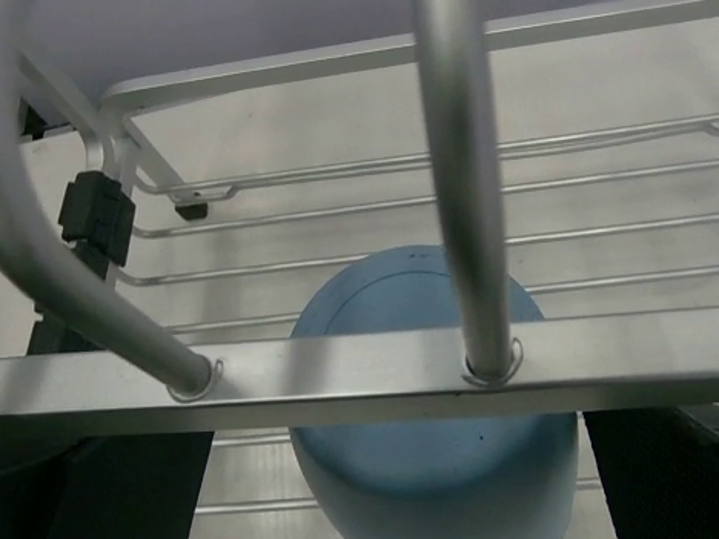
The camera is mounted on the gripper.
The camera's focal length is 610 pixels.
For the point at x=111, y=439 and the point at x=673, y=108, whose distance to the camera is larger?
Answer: the point at x=673, y=108
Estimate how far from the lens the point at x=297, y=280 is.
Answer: 304 millimetres
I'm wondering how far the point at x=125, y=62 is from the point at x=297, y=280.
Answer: 214 millimetres
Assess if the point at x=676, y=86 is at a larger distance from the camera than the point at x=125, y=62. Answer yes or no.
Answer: no
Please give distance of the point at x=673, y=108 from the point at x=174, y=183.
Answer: 259 millimetres
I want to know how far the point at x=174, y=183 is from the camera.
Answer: 309 millimetres
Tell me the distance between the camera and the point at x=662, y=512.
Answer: 97 millimetres
